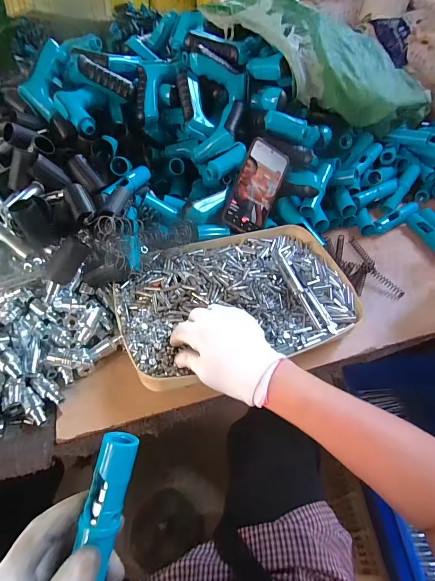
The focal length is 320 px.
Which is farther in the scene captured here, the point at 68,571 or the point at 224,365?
the point at 224,365

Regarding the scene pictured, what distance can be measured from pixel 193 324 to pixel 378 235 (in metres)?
0.486

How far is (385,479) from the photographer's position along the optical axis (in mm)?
300

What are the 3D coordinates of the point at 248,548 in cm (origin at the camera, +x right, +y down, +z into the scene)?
(4.3, 35.7, 43.7)

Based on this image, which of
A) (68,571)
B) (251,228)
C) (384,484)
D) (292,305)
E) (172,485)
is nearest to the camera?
(68,571)

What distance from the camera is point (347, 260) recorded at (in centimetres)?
57.7

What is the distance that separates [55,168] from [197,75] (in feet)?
1.037

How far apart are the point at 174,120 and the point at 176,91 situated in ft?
0.166

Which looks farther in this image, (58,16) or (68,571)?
(58,16)

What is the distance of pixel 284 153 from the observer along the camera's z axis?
0.580 m

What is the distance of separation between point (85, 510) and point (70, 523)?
0.018m

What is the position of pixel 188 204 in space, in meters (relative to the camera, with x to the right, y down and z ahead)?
(-0.049, -0.144, 0.526)

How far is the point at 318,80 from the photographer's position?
1.950 ft

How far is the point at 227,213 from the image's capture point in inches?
21.34

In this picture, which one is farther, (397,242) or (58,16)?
(58,16)

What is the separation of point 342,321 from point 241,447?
0.330 m

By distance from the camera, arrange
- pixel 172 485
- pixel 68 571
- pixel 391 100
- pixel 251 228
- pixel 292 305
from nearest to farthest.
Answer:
1. pixel 68 571
2. pixel 292 305
3. pixel 251 228
4. pixel 391 100
5. pixel 172 485

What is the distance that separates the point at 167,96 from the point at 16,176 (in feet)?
1.021

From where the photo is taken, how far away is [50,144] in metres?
0.535

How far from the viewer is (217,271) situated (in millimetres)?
463

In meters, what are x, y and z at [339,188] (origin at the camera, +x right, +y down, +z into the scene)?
(0.251, -0.209, 0.648)

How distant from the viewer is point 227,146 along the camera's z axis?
560 millimetres

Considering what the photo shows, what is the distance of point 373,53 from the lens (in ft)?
2.088
